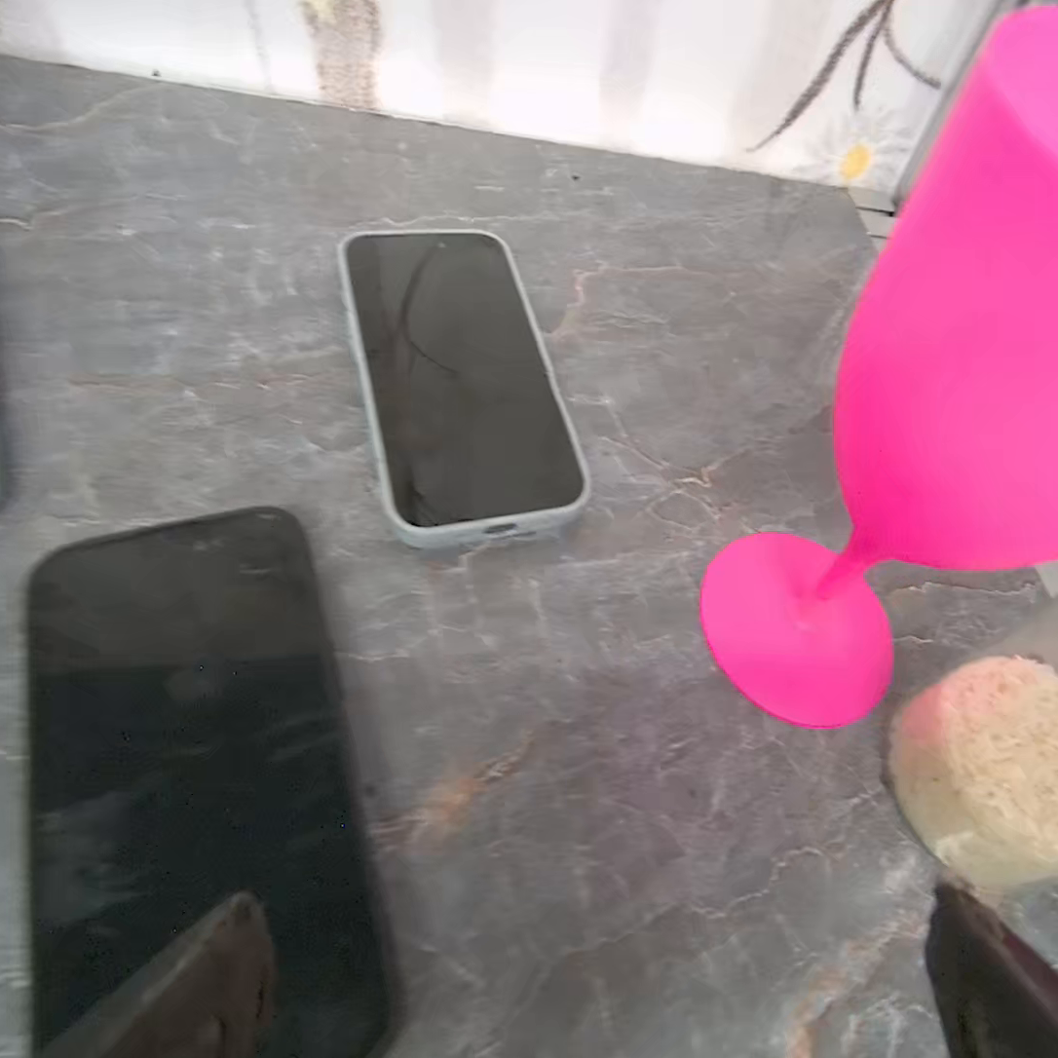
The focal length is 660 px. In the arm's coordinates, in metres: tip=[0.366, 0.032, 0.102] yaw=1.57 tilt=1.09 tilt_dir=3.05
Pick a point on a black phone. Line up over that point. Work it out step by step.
Black phone: at (187, 710)
Going straight down, the gripper lands at: (524, 988)
Offset right in the image ≈ -0.095 m
Offset up in the image ≈ 0.059 m
Image right, in the arm's axes = (cos(yaw), sin(yaw)) = (cos(1.57), sin(1.57)) = (0.001, 1.000)
Image up, in the arm's axes = (-sin(yaw), cos(yaw)) = (-1.000, 0.001)
Move = offset right × image right + offset up × image up = -0.095 × (0.001, 1.000) + 0.059 × (-1.000, 0.001) = (-0.059, -0.095) m
Goal = tip + move = (0.366, 0.032) + (-0.059, -0.095) = (0.307, -0.063) m
Distance to move = √((-0.059)² + (-0.095)²) = 0.112 m
Lined up already (within 0.02 m)? 0.112 ≥ 0.02, so no
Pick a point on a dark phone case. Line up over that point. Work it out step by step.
Dark phone case: at (284, 519)
Going straight down, the gripper lands at: (524, 988)
Offset right in the image ≈ -0.083 m
Offset up in the image ≈ 0.118 m
Image right, in the arm's axes = (cos(yaw), sin(yaw)) = (cos(1.57), sin(1.57)) = (0.001, 1.000)
Image up, in the arm's axes = (-sin(yaw), cos(yaw)) = (-1.000, 0.001)
Move = offset right × image right + offset up × image up = -0.083 × (0.001, 1.000) + 0.118 × (-1.000, 0.001) = (-0.118, -0.083) m
Goal = tip + move = (0.366, 0.032) + (-0.118, -0.083) = (0.248, -0.051) m
Distance to move = √((-0.118)² + (-0.083)²) = 0.144 m
Lined up already (within 0.02 m)? 0.144 ≥ 0.02, so no
